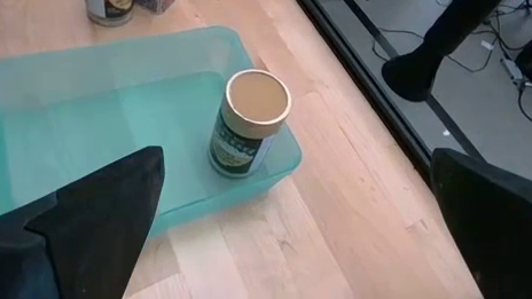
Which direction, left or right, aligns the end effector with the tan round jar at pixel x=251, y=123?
left
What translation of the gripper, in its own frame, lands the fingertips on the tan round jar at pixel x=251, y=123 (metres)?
left: 0.020 m / down: 0.070 m / forward: 0.179 m
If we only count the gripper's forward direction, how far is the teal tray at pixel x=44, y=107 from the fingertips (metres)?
0.255 m
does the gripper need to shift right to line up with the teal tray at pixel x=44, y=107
no
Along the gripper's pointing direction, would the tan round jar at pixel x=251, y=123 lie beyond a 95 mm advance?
yes
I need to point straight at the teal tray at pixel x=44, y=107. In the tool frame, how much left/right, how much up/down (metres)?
left: 0.236 m / down: 0.088 m
